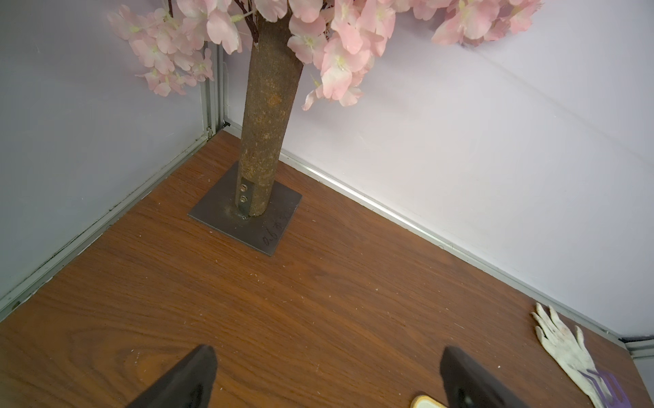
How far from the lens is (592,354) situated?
0.514m

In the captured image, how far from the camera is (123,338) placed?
25.6cm

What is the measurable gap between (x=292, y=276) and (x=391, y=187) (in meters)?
0.287

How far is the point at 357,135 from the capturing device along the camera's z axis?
453 millimetres

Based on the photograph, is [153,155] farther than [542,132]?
Yes

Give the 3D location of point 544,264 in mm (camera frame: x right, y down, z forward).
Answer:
(496, 95, 522)

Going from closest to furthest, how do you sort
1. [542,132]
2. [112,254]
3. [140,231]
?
[112,254] < [140,231] < [542,132]

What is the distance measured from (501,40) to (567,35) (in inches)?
2.75

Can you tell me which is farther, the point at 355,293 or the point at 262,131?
the point at 355,293

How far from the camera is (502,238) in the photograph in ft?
1.675

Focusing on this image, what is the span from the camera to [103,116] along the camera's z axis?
0.980 ft

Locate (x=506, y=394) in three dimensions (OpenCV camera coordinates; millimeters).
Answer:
(53, 48, 67)

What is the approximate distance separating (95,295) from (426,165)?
53.5 cm

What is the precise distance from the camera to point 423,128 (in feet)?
1.337

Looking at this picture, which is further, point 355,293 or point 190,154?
point 190,154

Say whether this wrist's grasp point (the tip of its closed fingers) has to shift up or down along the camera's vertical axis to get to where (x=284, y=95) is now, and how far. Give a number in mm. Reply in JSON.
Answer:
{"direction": "up", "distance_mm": 171}

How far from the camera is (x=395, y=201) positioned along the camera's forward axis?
52.9cm

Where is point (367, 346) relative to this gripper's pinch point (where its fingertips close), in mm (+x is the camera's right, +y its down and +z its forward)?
(60, 129, 249)

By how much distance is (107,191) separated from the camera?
1.151 ft

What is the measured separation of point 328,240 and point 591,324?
71.4 centimetres

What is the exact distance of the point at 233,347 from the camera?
286 mm

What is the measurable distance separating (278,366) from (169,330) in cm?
13.8

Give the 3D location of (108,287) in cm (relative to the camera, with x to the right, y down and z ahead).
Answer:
(-26.7, 7.8, 27.7)

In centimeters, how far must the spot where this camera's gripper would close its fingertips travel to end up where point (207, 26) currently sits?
21.3

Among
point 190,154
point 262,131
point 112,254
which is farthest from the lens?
point 190,154

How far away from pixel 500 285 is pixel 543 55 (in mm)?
426

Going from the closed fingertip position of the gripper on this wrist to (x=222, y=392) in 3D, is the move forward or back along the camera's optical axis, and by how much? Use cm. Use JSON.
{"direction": "forward", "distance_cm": 16.4}
